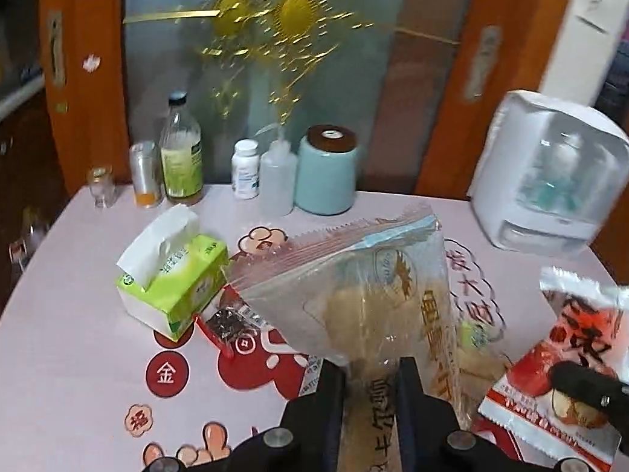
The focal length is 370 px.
Scanning the photo from right to left, which object comes up first: the teal canister or the white dispenser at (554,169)?
[A] the teal canister
[B] the white dispenser
B
To close the gap between the teal canister and the white dispenser by moving only the teal canister, which way should the arm slide it in the image, left or right?
[A] right
[B] left
A
